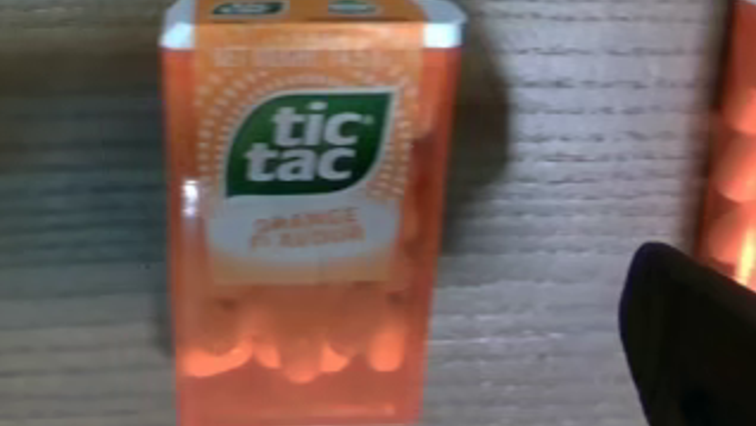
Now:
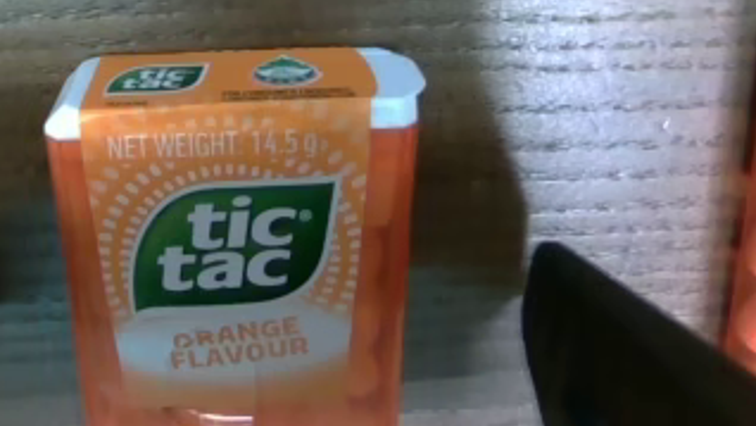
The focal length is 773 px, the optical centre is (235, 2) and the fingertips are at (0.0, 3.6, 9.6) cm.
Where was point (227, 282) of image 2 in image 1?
[301, 175]
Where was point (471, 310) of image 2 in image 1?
[483, 226]
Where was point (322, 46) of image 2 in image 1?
out of view
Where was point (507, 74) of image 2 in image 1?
[523, 22]
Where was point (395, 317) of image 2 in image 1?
[432, 219]
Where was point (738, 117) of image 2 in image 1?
[710, 64]
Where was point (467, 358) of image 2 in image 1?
[480, 268]
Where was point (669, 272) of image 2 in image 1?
[653, 196]
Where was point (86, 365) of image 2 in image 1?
[177, 245]
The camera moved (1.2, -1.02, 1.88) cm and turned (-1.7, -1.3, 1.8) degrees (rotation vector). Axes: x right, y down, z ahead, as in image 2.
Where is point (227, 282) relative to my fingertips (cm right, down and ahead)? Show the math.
Match in image 1: (301, 175)
Lens distortion: small
Corrected for the turn = (301, 175) rotated by (1.7, 1.3, -1.8) degrees = (323, 149)
Parallax in y = 149 - 282 = -133 px
Pixels from centre = 149 - 2 = 147 px
Depth = (focal length * move down - pixels from centre * move ahead) / parallax = (773 * (-1.02) - 147 * 1.88) / (-133) = (-788.46 - 276.36) / (-133) = -1064.82 / (-133) = 8.0 cm
Right of the camera = (x - centre x) * depth / focal length = (227 - 235) * 8.0 / 773 = -0.1 cm
Down from the camera = (y - centre y) * depth / focal length = (282 - 2) * 8.0 / 773 = 2.9 cm
Offset = (right, down, depth) - fingertips = (-0.1, 2.9, 8.0) - (0.0, 3.6, 9.6) = (-0.1, -0.7, -1.6) cm
Is that point where the fingertips would close? maybe
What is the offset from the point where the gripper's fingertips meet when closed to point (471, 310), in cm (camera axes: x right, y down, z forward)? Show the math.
Match in image 1: (483, 226)
Lens distortion: small
Corrected for the turn = (483, 226) rotated by (1.7, 1.3, -1.8) degrees = (507, 195)
Parallax in y = 195 - 310 = -115 px
Pixels from centre = 195 - 2 = 193 px
Depth = (focal length * move down - pixels from centre * move ahead) / parallax = (773 * (-1.02) - 193 * 1.88) / (-115) = (-788.46 - 362.84) / (-115) = -1151.3 / (-115) = 10.0 cm
Right of the camera = (x - centre x) * depth / focal length = (471 - 235) * 10.0 / 773 = 3.1 cm
Down from the camera = (y - centre y) * depth / focal length = (310 - 2) * 10.0 / 773 = 4.0 cm
Offset = (right, down, depth) - fingertips = (3.1, 4.0, 10.0) - (0.0, 3.6, 9.6) = (3.1, 0.4, 0.4) cm
Is that point where the fingertips would close? maybe
